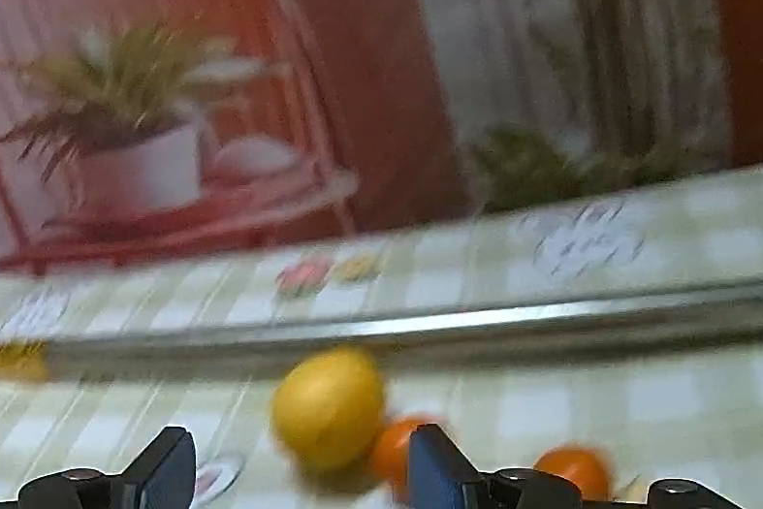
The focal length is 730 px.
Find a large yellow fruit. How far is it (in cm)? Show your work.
Location: (329, 405)
Endpoints: (275, 435), (384, 386)
Size in the image = sqrt((384 - 275)^2 + (435 - 386)^2) = 120 px
Actual size ≈ 5.7 cm
Depth = focal length * actual size / size in the image = 730 * 5.7 / 120 = 34.7 cm
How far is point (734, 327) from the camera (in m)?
0.32
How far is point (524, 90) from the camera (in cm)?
65.5
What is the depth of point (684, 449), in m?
0.28
